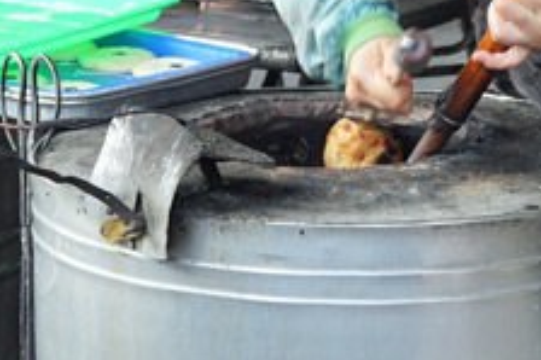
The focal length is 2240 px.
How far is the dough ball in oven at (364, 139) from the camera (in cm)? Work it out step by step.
Edges: (323, 145), (396, 145)
Actual size ~ 10.3 cm
Size in the image = 396 - 323 = 73 px
Depth = focal length * actual size / size in the image = 2240 * 10.3 / 73 = 316.1 cm
